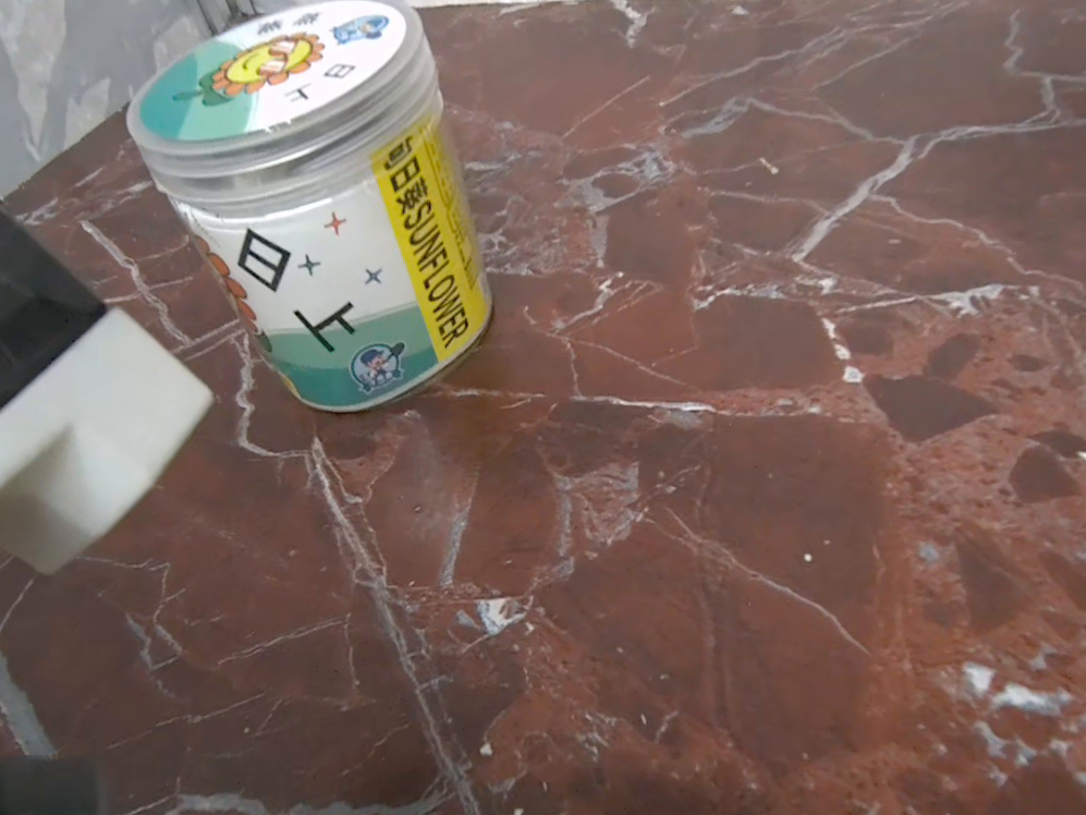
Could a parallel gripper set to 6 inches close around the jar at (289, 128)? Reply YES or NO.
YES
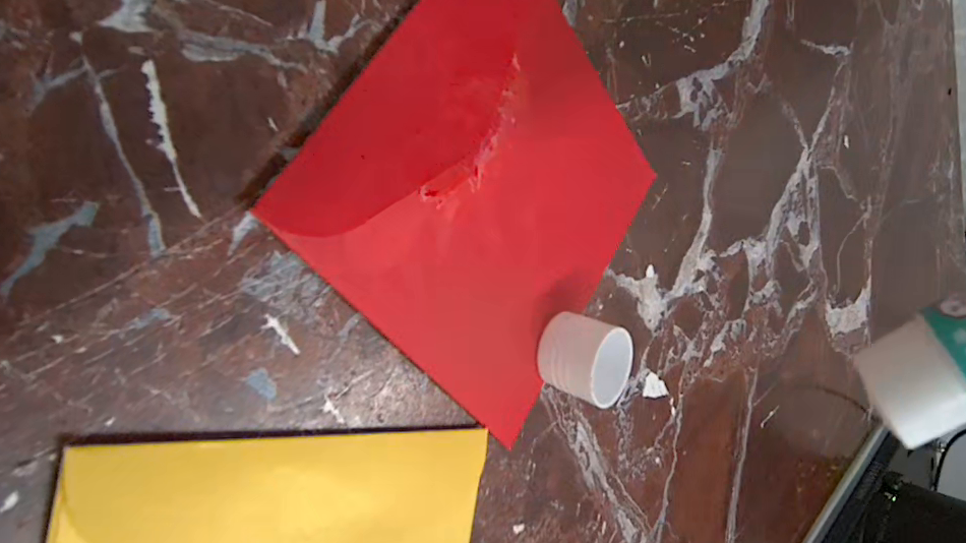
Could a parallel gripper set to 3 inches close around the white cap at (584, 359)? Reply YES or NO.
YES
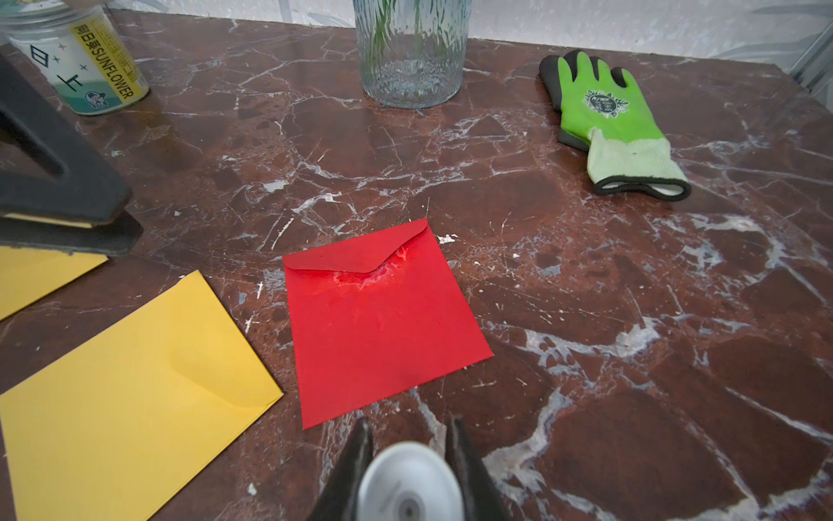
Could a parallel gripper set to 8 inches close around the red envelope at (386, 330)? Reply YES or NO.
YES
